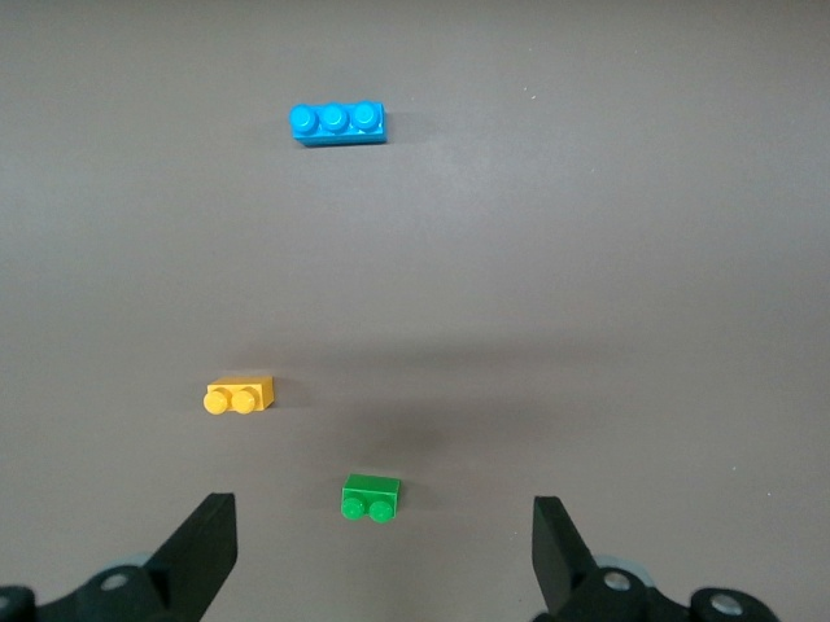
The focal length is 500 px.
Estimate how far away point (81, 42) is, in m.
0.547
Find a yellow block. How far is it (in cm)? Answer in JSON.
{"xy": [240, 393], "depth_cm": 54.8}
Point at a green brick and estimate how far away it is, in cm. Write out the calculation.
Location: (370, 496)
Edge pixels: (341, 495), (399, 501)
Apparent size = √((399 - 341)² + (501 - 495)²) = 58 px
Actual size ≈ 6.6 cm
Distance from the camera = focal length × actual size / apparent size = 500 × 6.6 / 58 = 56.9 cm
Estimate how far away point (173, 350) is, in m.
0.594
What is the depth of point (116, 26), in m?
0.543
